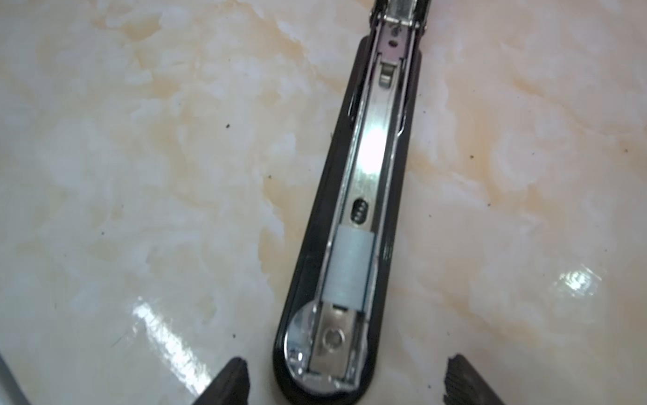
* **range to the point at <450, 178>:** 13.6 centimetres
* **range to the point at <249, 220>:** 13.3 centimetres
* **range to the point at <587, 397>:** 10.9 centimetres
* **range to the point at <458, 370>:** 8.4 centimetres
